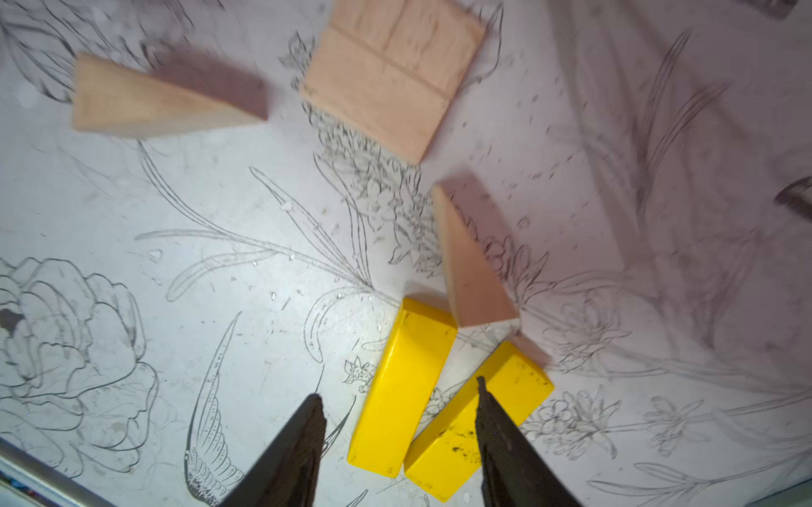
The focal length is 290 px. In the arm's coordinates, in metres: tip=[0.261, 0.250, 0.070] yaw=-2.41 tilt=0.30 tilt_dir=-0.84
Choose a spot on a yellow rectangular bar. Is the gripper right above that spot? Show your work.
Yellow rectangular bar: at (424, 330)
Where the gripper would land: (401, 339)
Error right in the picture ≈ 0.011 m
Error up in the picture ≈ 0.005 m
Picture right, in the arm's axes = (cos(yaw), sin(yaw)) = (cos(-2.41), sin(-2.41)) = (-0.744, -0.668)
Picture up, in the arm's axes = (-sin(yaw), cos(yaw)) = (0.668, -0.744)
Move = error right * picture right + error up * picture up = 0.011 * (-0.744, -0.668) + 0.005 * (0.668, -0.744) = (-0.005, -0.011) m
New position = tip + move = (0.261, 0.250) + (-0.005, -0.011) = (0.256, 0.239) m
Distance to move = sqrt((-0.005)^2 + (-0.011)^2) = 0.012 m
Lined up (within 0.02 m)? 0.012 < 0.02, so yes
